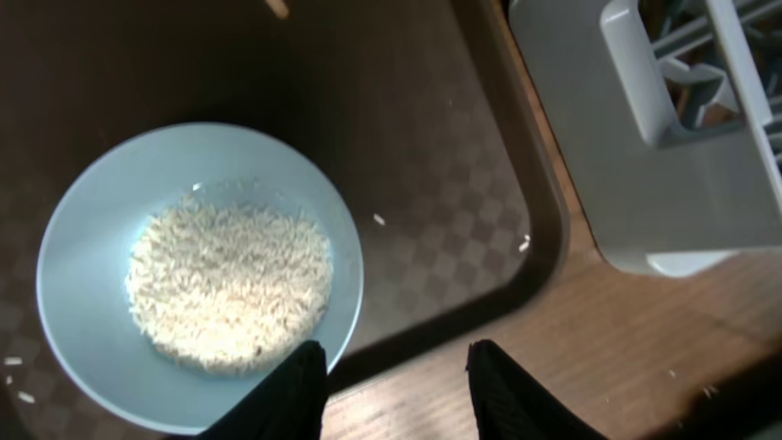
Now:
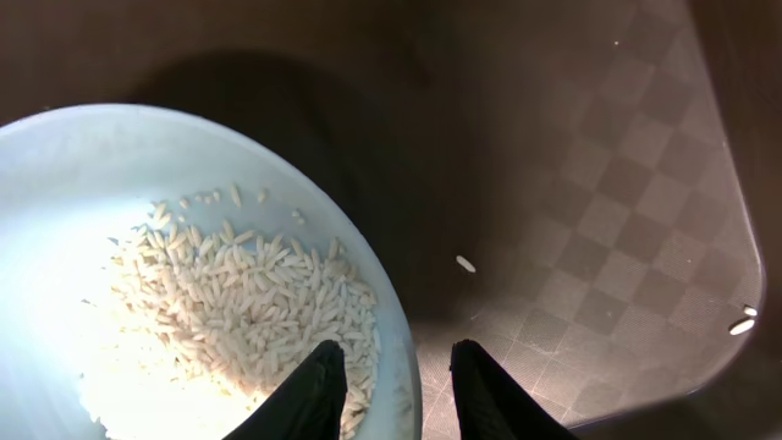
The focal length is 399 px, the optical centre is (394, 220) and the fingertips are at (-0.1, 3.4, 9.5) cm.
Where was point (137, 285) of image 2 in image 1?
[174, 241]
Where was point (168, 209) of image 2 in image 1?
[193, 194]
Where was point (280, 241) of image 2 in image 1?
[269, 210]
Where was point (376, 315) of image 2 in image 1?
[330, 252]
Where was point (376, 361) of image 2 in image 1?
[331, 279]
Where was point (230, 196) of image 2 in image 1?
[236, 185]
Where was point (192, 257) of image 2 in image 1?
[211, 222]
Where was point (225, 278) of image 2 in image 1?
[236, 233]
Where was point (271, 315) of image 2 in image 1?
[266, 253]
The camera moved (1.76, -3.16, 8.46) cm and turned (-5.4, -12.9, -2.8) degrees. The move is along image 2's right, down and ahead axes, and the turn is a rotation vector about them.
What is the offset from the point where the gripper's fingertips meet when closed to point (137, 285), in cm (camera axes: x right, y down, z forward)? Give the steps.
Same point in image 1: (174, 241)
Lens distortion: small
Corrected for the turn = (174, 241) rotated by (5.4, 12.9, 2.8) degrees = (280, 195)
Disparity in x = 280 − 137 = 143 px
Pixels from centre = 280 − 394 = -114 px
Depth = (focal length × move right − pixels from centre × move ahead) / disparity = (399 × 1.76 − (-114) × 8.46) / 143 = (702.24 − (-964.44)) / 143 = 1666.68 / 143 = 11.7 cm
Right of the camera = (x − centre x) × depth / focal length = (137 − 394) × 11.7 / 399 = -7.5 cm
Down from the camera = (y − centre y) × depth / focal length = (285 − 220) × 11.7 / 399 = 1.9 cm
Offset = (right, down, depth) − fingertips = (-7.5, 1.9, 11.7) − (-0.1, 3.4, 9.5) = (-7.4, -1.5, 2.2) cm
Between the fingers? no
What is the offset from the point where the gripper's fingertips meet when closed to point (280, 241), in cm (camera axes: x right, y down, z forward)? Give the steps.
Same point in image 1: (269, 210)
Lens distortion: small
Corrected for the turn = (269, 210) rotated by (5.4, 12.9, 2.8) degrees = (364, 170)
Disparity in x = 364 − 280 = 84 px
Pixels from centre = 364 − 394 = -30 px
Depth = (focal length × move right − pixels from centre × move ahead) / disparity = (399 × 1.76 − (-30) × 8.46) / 84 = (702.24 − (-253.8)) / 84 = 956.04 / 84 = 11.4 cm
Right of the camera = (x − centre x) × depth / focal length = (280 − 394) × 11.4 / 399 = -3.3 cm
Down from the camera = (y − centre y) × depth / focal length = (241 − 220) × 11.4 / 399 = 0.6 cm
Offset = (right, down, depth) − fingertips = (-3.3, 0.6, 11.4) − (-0.1, 3.4, 9.5) = (-3.2, -2.8, 1.9) cm
Between the fingers? no
